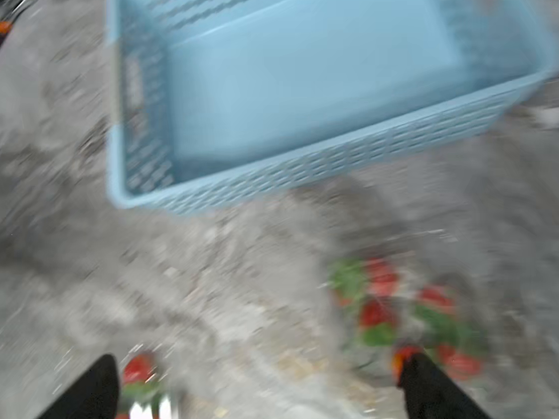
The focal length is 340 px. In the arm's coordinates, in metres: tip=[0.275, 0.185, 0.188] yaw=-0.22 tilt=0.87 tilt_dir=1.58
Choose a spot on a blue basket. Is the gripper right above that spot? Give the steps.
Blue basket: at (310, 49)
Going straight down, the gripper lands at: (330, 345)
Error right in the picture ≈ -0.003 m
Error up in the picture ≈ 0.257 m
Picture right, in the arm's axes = (cos(yaw), sin(yaw)) = (cos(-0.22), sin(-0.22)) = (0.976, -0.218)
Picture up, in the arm's axes = (-sin(yaw), cos(yaw)) = (0.218, 0.976)
Move = error right × picture right + error up × picture up = -0.003 × (0.976, -0.218) + 0.257 × (0.218, 0.976) = (0.053, 0.251) m
Goal = tip + move = (0.275, 0.185) + (0.053, 0.251) = (0.328, 0.436) m
Distance to move = √(0.053² + 0.251²) = 0.257 m
Lined up (within 0.02 m)? 0.257 ≥ 0.02, so no
